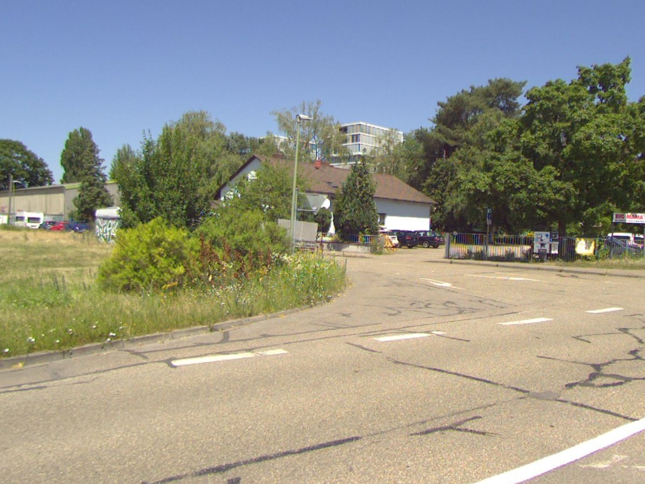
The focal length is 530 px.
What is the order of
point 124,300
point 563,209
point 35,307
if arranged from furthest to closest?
point 563,209 > point 124,300 > point 35,307

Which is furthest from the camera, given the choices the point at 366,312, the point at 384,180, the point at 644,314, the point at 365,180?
the point at 384,180

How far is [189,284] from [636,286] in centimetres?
1332

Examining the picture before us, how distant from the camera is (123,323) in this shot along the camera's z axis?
7.21 metres

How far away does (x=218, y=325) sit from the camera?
27.2 feet

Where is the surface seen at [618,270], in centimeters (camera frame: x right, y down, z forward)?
(1232, 111, 2195)

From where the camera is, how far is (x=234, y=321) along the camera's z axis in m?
8.65

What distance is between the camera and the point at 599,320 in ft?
32.5

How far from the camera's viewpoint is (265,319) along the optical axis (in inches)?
353

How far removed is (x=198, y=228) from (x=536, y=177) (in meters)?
18.2

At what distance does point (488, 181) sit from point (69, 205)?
61013 millimetres

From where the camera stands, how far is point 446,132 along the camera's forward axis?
67446 millimetres

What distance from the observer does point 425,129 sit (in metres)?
65.8

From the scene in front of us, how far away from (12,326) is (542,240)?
24.8 metres

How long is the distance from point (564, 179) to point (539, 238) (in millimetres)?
3158

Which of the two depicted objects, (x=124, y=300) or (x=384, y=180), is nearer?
(x=124, y=300)

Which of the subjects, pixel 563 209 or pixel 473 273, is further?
pixel 563 209

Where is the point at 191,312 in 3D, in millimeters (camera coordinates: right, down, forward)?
(-2093, 1072, 8414)

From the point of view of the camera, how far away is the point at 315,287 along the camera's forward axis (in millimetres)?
12592

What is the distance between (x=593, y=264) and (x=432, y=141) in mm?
48452

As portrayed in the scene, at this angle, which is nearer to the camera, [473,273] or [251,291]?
[251,291]

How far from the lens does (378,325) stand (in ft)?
28.7

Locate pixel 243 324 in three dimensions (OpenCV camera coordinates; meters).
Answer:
(-1.26, 1.27, 8.42)
